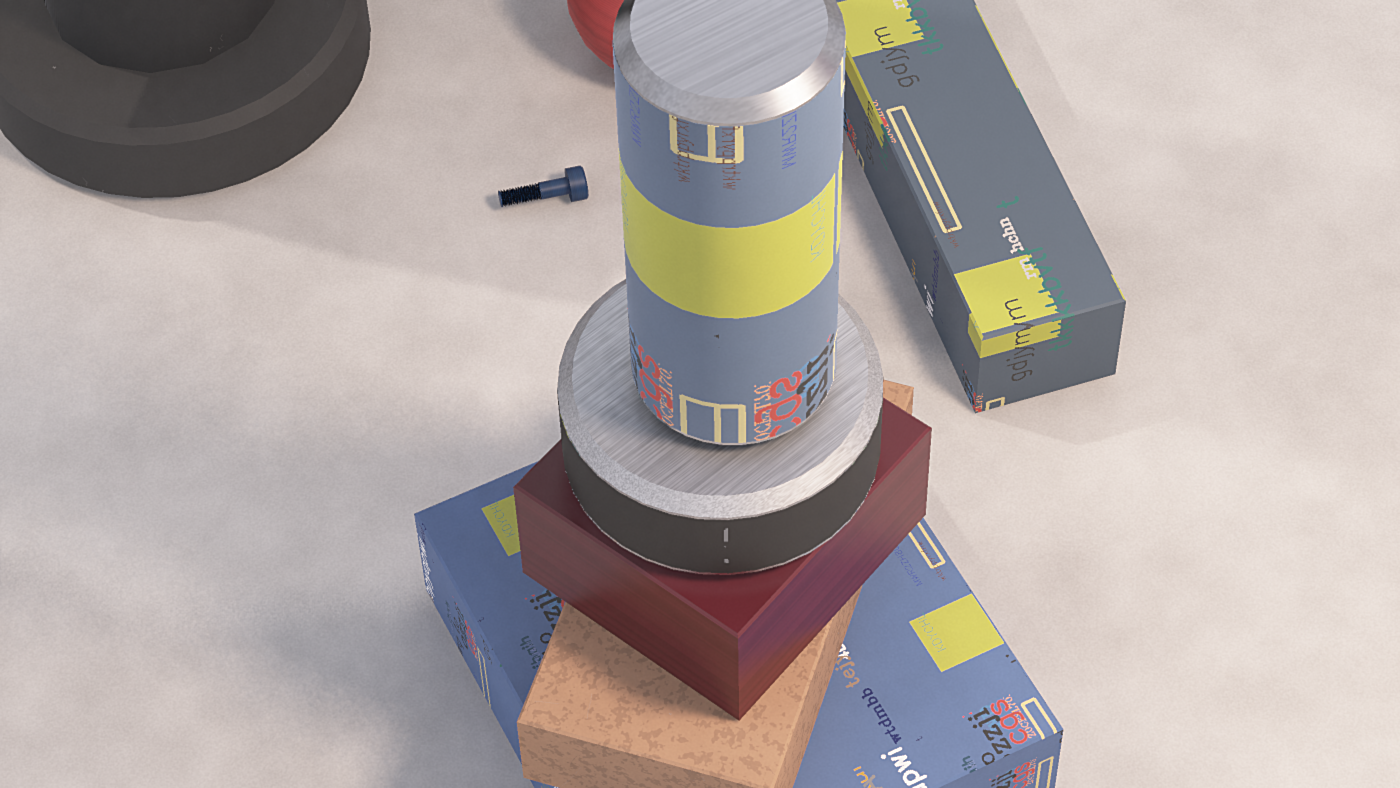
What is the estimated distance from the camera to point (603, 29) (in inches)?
42.50

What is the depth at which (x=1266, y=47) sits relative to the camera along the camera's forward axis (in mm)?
1120

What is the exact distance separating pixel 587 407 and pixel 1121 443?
24.1 cm

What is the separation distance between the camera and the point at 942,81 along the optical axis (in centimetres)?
106.1

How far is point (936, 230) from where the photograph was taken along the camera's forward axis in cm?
102.5

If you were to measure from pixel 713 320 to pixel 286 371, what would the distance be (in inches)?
11.38

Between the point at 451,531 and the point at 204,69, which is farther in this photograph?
the point at 204,69

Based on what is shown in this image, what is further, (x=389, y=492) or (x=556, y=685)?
(x=389, y=492)

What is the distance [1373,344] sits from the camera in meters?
1.05

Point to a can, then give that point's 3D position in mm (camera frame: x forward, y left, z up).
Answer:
(731, 209), at (757, -7, 42)

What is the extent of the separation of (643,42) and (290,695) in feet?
1.02

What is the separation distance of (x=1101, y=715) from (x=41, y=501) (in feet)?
1.09

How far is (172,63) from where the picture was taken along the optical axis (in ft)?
3.52

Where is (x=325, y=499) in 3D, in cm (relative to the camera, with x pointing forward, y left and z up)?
(101.8, 11.6, -3.3)

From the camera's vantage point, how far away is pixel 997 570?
39.34 inches

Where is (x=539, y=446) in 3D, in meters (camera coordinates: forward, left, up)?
(1.029, 0.050, -0.016)

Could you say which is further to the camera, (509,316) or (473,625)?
(509,316)

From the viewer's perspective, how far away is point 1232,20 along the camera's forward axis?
1.13 m
